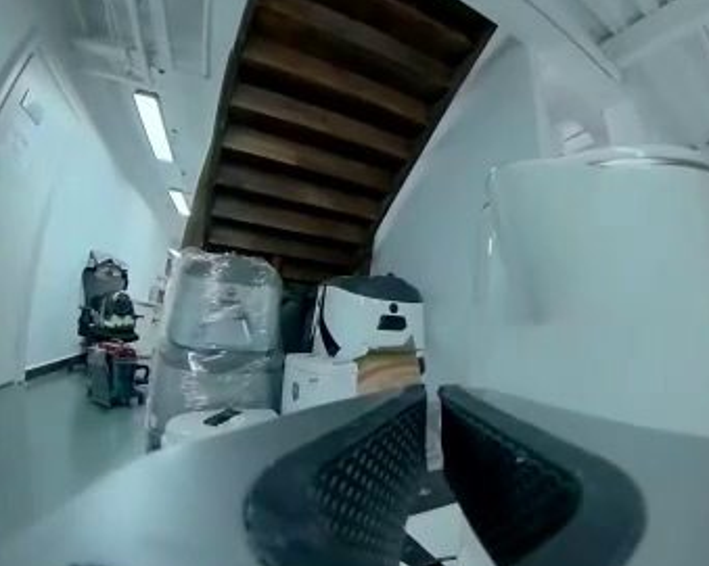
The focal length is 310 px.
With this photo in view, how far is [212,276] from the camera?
1.451 meters

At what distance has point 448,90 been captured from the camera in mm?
1625

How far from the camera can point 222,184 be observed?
6.788ft

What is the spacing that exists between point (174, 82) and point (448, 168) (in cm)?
241.0

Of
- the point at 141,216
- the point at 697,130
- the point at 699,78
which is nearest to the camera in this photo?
the point at 699,78

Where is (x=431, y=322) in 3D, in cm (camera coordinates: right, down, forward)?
(44.9, 24.4, 184.4)

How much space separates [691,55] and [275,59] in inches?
107.11

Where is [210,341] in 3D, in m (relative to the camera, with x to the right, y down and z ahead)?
(-0.646, 0.269, 1.428)

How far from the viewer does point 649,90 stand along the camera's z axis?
55.52 inches

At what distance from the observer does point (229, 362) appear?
144.1 cm

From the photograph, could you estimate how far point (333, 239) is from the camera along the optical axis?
256.1 cm

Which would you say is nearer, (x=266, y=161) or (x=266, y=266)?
(x=266, y=266)

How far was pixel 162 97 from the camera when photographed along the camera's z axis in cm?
253.4

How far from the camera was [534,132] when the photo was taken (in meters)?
1.197

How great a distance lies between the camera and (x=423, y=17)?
1291 mm

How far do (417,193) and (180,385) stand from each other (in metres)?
1.845

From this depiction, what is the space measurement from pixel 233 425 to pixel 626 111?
269.3 centimetres

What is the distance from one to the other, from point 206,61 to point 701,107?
3.917m

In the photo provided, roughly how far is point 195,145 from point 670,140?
16.701 feet

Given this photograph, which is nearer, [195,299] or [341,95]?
[195,299]

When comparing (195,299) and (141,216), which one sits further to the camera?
(141,216)

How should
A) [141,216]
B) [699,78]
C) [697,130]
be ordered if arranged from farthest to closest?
1. [141,216]
2. [697,130]
3. [699,78]

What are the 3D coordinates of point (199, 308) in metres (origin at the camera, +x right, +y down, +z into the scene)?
(-0.694, 0.123, 1.425)
